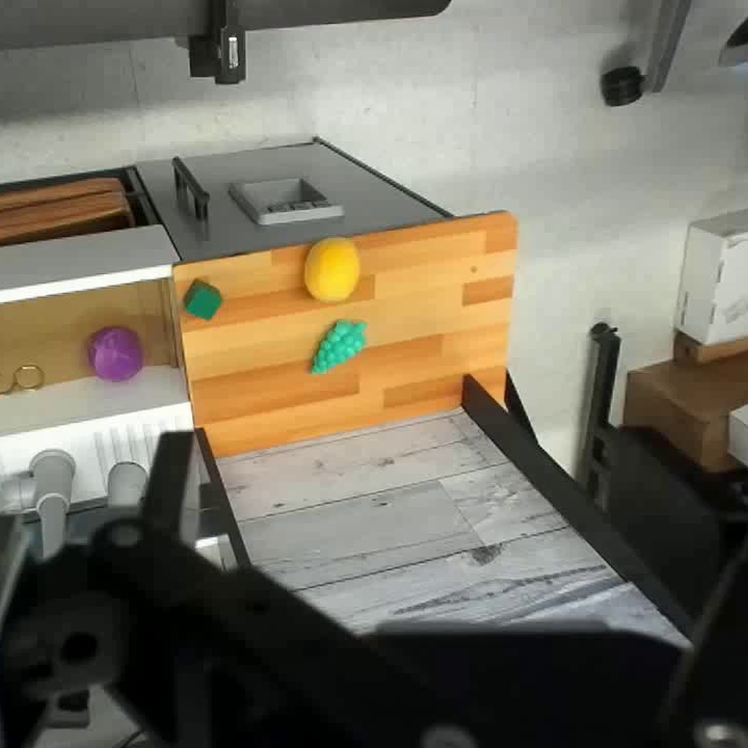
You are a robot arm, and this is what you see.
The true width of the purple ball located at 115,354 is 6.5 centimeters.
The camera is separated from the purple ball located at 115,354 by 87.0 centimeters.
